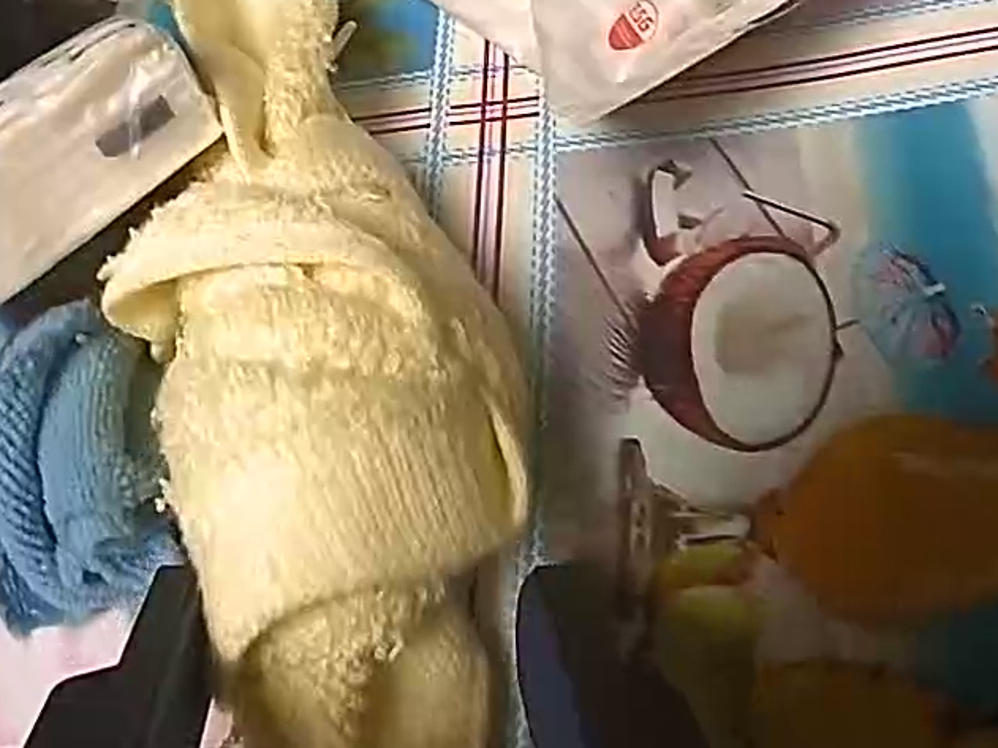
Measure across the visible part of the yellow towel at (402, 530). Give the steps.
Real span ≈ 4.0 cm
Endpoints: (192, 558), (523, 514)
Span in the image = √((523 - 192)² + (558 - 514)²) = 334 px
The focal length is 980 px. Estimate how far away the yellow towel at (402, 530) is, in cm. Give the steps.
Distance from the camera = focal length × real span / span in the image = 980 × 4.0 / 334 = 11.7 cm
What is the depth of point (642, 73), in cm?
12.7
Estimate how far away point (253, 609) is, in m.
0.103
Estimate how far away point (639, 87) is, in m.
0.127
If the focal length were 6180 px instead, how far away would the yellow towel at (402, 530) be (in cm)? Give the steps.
Distance from the camera = focal length × real span / span in the image = 6180 × 4.0 / 334 = 74.0 cm
